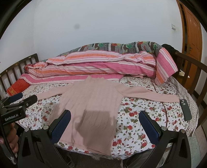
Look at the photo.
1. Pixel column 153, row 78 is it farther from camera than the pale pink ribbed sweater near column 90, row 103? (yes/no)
Yes
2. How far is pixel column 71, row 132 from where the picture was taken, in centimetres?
Approx. 27.1 centimetres
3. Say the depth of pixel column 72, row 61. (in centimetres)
Approx. 63.4 centimetres
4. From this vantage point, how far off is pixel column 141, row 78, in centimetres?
Approx. 65.5 centimetres
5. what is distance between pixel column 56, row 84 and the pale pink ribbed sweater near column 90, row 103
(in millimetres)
Approx. 430 millimetres
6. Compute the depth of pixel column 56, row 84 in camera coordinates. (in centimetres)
Approx. 61.8 centimetres
